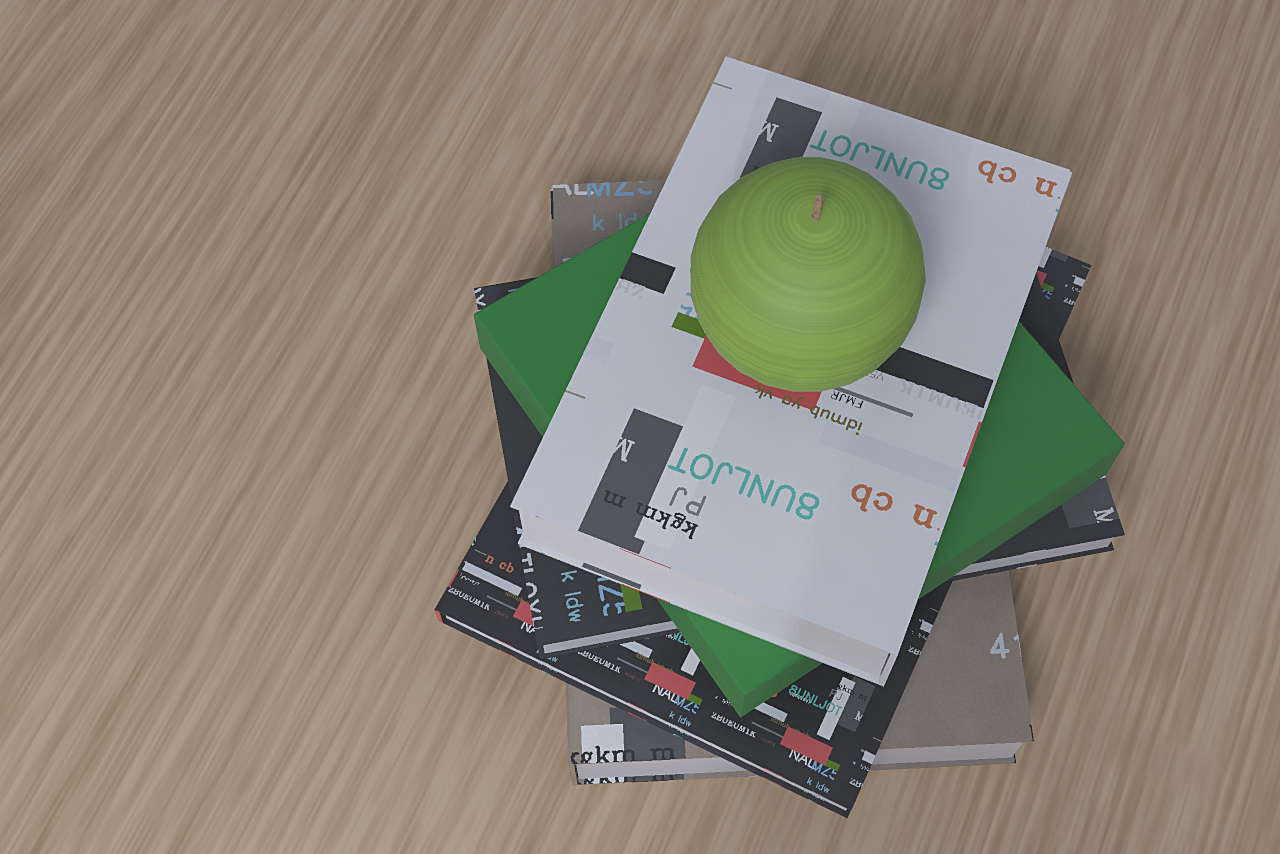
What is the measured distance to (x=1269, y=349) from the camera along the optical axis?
681mm

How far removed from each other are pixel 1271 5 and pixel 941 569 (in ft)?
1.18

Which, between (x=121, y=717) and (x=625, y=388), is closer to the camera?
(x=625, y=388)

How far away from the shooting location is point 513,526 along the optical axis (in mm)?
602

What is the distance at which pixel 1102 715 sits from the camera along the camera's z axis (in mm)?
619

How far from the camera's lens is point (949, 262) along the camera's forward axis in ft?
1.83

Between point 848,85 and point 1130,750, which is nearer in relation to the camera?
point 1130,750

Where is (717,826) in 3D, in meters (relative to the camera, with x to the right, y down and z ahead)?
(0.028, 0.143, 0.603)

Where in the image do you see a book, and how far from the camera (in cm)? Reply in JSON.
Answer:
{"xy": [774, 466], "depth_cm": 52.8}

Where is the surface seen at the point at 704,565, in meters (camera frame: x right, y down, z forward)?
(0.020, 0.042, 0.514)

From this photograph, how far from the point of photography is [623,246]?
1.968ft

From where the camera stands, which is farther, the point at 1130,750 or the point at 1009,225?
the point at 1130,750

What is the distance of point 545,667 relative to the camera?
593 millimetres

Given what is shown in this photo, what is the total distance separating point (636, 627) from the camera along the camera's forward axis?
0.57 m

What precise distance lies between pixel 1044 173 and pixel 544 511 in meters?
0.21

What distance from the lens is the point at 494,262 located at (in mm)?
701

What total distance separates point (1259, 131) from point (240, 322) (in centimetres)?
43.9

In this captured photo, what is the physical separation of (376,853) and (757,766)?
5.53 inches
